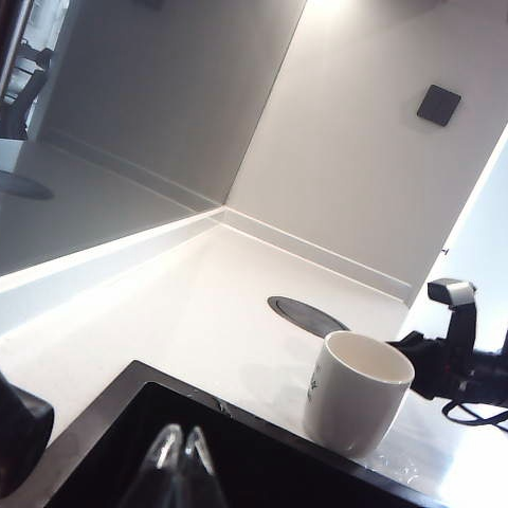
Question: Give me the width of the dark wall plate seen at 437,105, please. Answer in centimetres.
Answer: about 8.1 centimetres

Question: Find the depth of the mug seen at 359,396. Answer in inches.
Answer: about 17.4 inches

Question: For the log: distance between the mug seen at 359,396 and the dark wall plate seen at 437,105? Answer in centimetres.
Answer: about 101.0 centimetres

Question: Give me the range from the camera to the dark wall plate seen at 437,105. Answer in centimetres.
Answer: about 121.7 centimetres

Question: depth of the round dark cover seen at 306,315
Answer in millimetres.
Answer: about 838 millimetres

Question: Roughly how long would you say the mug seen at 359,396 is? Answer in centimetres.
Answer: about 12.3 centimetres

